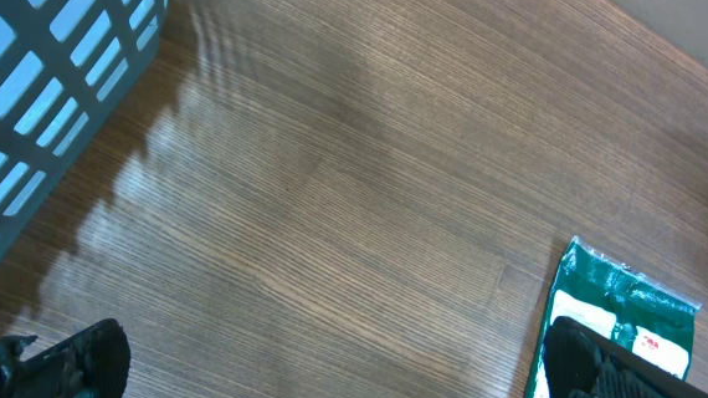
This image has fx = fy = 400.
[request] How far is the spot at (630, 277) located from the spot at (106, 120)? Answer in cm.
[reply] 41.7 cm.
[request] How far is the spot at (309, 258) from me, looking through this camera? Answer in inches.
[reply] 10.9 in.
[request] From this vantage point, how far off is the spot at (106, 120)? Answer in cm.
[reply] 25.3 cm.
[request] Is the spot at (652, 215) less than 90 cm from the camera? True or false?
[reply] True.
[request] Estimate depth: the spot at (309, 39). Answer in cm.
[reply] 30.4 cm.
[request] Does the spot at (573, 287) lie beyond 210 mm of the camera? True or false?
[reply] True.
